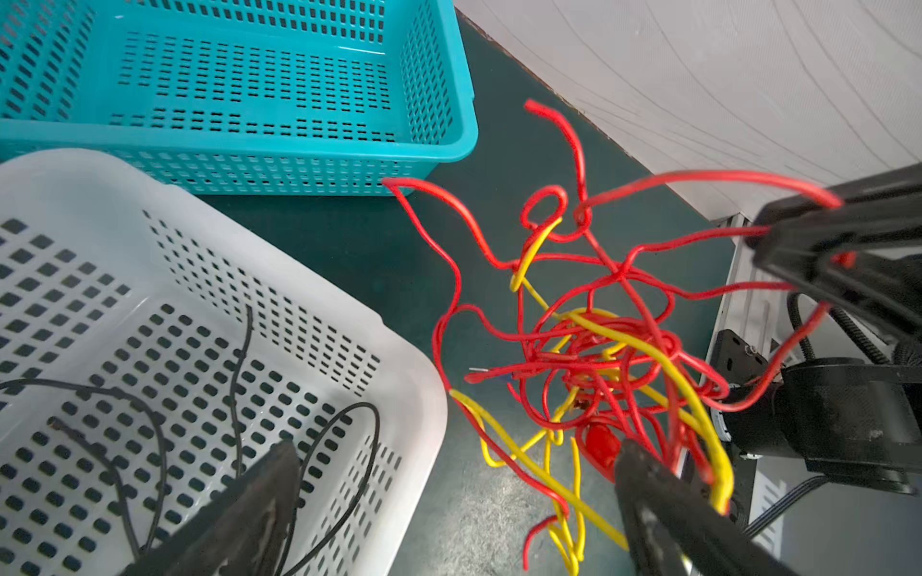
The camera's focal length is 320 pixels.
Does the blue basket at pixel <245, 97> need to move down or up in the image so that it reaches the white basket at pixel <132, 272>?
down
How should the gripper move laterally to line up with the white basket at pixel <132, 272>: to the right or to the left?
left
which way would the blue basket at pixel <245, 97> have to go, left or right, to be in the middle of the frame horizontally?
right
